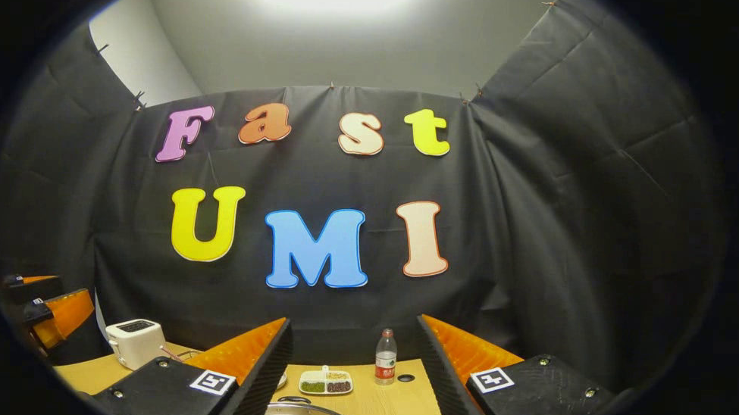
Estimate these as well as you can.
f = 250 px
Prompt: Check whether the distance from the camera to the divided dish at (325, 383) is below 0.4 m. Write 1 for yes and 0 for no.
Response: 0

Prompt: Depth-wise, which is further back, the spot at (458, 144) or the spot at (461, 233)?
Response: The spot at (458, 144)

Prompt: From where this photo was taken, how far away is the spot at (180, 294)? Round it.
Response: Around 0.68 m

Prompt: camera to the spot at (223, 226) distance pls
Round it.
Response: Around 0.79 m

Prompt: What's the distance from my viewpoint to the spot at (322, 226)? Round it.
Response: Around 0.85 m

